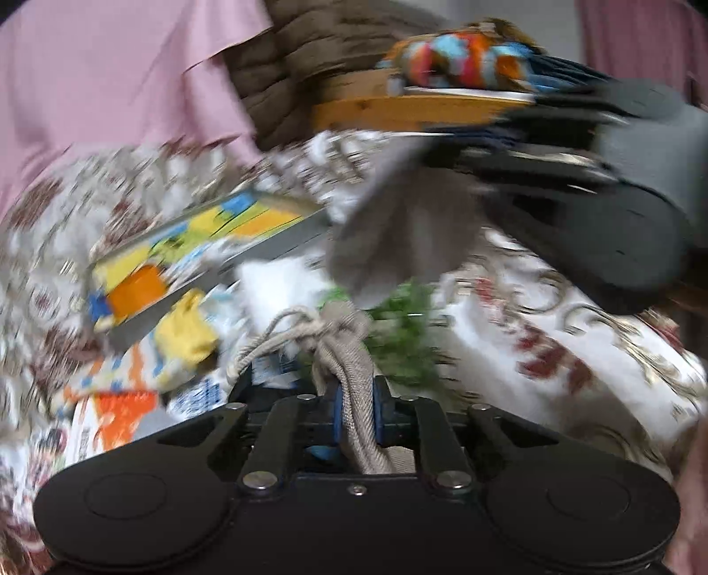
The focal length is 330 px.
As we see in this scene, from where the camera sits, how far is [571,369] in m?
0.213

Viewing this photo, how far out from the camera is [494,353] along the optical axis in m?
0.262

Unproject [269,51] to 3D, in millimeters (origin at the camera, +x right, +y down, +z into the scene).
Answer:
(-233, -667, 655)

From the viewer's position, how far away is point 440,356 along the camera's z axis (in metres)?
0.238

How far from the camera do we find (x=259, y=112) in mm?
715

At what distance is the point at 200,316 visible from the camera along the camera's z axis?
251 millimetres

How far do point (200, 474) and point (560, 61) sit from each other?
89.3 centimetres

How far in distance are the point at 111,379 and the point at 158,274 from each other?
0.210 metres

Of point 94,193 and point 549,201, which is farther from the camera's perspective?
point 94,193

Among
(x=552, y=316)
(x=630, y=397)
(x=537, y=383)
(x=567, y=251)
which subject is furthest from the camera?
(x=552, y=316)

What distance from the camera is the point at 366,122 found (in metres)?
0.664

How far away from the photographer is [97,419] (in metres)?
0.174

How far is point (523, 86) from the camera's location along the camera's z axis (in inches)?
17.62

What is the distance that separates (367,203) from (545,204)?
103 millimetres

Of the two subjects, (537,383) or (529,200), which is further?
(537,383)

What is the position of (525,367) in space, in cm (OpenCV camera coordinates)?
(13.5, 5.0, 24.1)

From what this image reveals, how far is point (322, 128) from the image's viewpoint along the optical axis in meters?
0.756

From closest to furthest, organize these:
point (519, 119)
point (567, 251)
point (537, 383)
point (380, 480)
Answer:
point (380, 480)
point (567, 251)
point (519, 119)
point (537, 383)

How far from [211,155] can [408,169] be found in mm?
644

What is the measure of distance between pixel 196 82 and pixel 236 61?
0.126 meters

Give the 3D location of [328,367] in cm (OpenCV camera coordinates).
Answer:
(-1.3, 2.6, 13.8)

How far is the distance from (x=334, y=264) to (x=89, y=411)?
21.8cm

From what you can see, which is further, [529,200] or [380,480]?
[529,200]
